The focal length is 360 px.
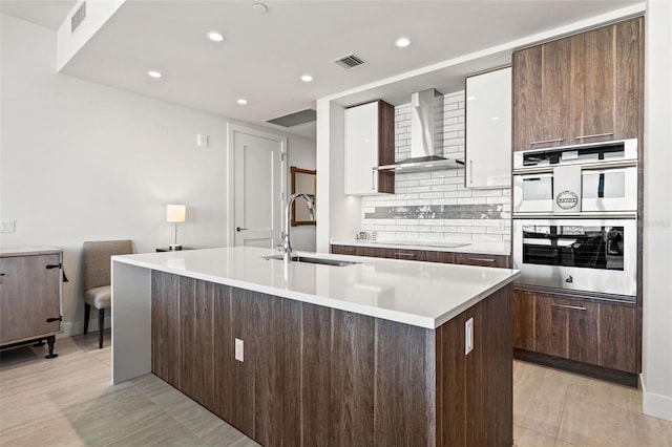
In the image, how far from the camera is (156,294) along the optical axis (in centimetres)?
256

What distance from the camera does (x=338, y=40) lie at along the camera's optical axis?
2.84 meters

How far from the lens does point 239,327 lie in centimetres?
189

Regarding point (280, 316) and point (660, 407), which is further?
point (660, 407)

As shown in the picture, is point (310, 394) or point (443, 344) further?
point (310, 394)

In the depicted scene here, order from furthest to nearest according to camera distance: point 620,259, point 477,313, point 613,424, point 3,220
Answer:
point 3,220 → point 620,259 → point 613,424 → point 477,313

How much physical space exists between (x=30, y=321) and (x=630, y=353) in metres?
4.46

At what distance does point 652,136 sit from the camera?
6.98 ft

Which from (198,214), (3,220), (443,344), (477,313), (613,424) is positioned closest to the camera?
(443,344)

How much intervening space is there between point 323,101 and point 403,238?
6.18ft

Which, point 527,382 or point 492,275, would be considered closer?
point 492,275

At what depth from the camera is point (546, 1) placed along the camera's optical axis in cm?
233

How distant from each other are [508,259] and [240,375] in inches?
89.4

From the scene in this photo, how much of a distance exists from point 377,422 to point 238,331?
2.98 feet

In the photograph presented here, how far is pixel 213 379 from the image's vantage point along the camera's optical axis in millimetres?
2076

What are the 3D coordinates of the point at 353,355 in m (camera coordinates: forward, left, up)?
(1.38, -0.07, -0.51)

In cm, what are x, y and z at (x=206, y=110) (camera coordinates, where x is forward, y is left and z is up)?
(470, 171, 149)

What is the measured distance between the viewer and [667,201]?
207 centimetres

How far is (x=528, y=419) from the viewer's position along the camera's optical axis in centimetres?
207

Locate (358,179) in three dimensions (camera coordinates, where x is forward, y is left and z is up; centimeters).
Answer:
(423, -27, 52)

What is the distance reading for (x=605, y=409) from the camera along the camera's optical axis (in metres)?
2.17

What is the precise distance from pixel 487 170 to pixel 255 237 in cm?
347

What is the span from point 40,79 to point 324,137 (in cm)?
280
